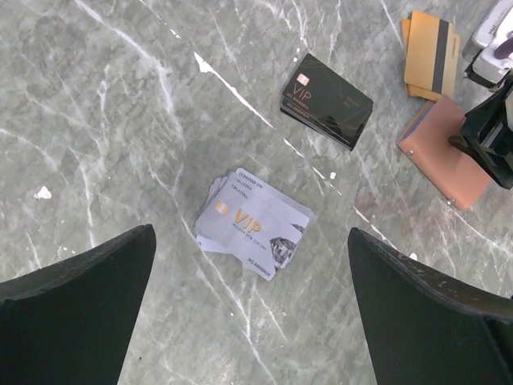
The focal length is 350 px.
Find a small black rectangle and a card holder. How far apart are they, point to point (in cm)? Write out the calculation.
Small black rectangle: pixel (325, 103), depth ~ 34.3 cm
Card holder: pixel (446, 164), depth ~ 36.1 cm
Difference across the image ~ 14.2 cm
Depth difference = 36.1 - 34.3 = 1.8 cm
Total distance = sqrt(difference across the image**2 + depth difference**2) = sqrt(14.2**2 + 1.8**2) = 14.3 cm
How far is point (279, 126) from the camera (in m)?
0.338
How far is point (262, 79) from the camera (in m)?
0.336
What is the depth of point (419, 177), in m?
0.373
